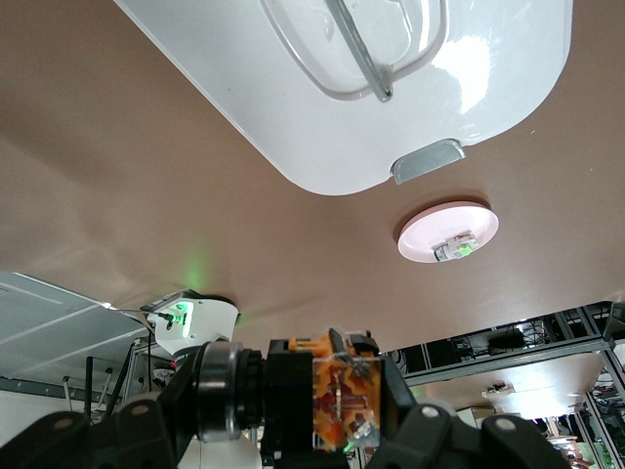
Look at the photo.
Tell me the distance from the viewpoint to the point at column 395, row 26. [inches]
9.3 in.
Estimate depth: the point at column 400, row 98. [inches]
11.0 in.
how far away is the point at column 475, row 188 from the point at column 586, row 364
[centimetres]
164.7 cm.
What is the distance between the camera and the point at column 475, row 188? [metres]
0.617 m.
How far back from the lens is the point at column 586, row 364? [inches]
68.6 in.
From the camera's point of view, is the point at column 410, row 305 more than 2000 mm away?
No.
